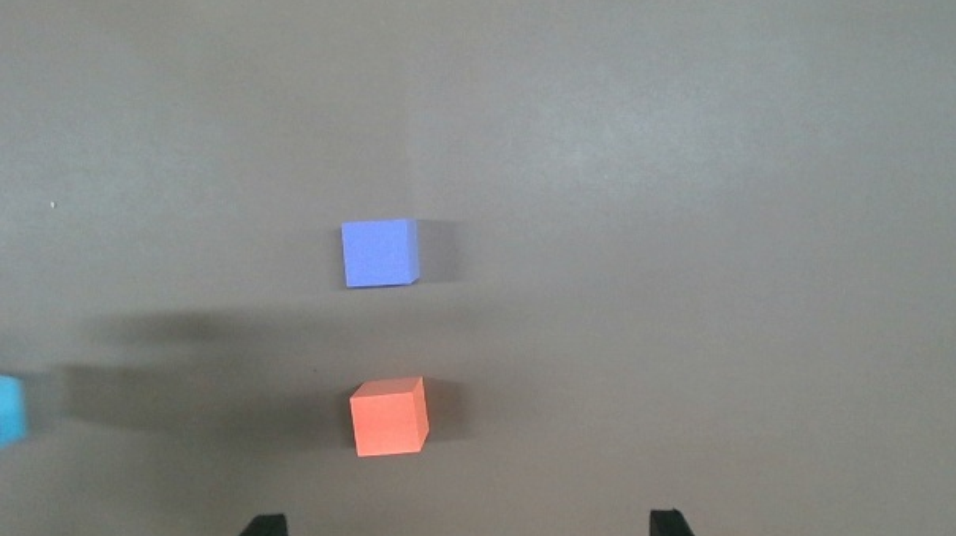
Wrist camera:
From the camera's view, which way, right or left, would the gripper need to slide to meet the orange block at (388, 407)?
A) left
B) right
A) left
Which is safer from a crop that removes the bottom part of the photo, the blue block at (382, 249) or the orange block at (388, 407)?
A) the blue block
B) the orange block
A) the blue block
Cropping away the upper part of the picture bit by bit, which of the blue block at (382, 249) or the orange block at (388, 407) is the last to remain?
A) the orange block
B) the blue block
A) the orange block
